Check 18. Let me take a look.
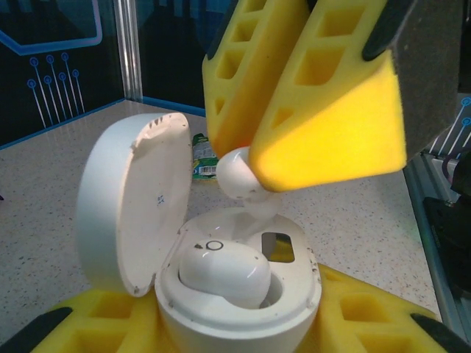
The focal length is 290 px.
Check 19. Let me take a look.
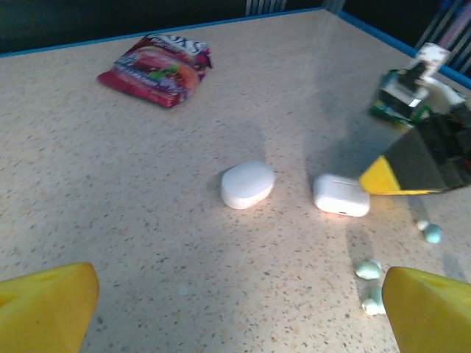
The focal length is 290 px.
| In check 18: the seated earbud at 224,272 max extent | 2.0 cm |
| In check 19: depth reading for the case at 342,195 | 29.7 cm |
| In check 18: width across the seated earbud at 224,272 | 1.2 cm |
